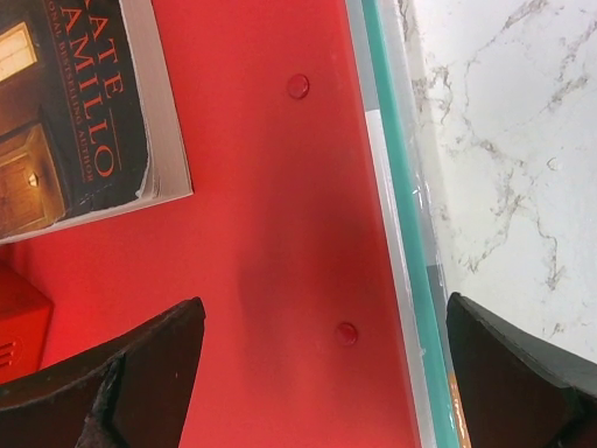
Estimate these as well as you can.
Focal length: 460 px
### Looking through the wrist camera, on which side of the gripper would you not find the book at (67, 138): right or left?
right

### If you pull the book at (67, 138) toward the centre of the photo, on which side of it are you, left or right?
right

